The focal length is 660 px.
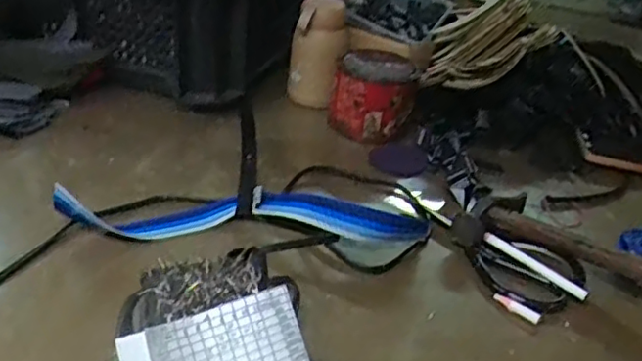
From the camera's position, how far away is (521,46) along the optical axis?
873 millimetres

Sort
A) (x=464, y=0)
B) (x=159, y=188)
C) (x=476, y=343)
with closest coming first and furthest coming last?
1. (x=476, y=343)
2. (x=159, y=188)
3. (x=464, y=0)

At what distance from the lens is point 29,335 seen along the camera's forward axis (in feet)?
1.60

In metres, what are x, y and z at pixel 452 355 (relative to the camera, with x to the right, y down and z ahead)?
(0.105, 0.140, 0.523)

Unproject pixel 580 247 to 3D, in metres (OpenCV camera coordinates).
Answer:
(0.241, 0.062, 0.609)

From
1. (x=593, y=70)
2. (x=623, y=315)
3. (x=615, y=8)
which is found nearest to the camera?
(x=623, y=315)

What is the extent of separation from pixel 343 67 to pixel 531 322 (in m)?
0.40

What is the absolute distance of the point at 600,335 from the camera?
1.855 feet

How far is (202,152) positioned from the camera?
2.503ft

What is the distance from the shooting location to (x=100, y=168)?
2.344 ft

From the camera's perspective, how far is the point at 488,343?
0.53 m

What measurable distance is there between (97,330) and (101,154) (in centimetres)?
29.2

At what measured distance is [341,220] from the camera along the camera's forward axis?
24.13 inches

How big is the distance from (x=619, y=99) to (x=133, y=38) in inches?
25.47

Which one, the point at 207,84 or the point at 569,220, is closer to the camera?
the point at 569,220

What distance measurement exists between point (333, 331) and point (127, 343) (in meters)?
0.21

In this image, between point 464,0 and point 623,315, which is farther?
point 464,0

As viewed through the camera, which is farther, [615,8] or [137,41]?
[615,8]

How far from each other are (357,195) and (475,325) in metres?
0.23

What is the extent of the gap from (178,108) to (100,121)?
0.10 m

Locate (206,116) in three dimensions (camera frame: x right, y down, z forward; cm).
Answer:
(-14.2, -7.9, 82.0)

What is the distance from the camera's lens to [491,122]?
2.838ft

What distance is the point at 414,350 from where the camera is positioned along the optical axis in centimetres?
52.2
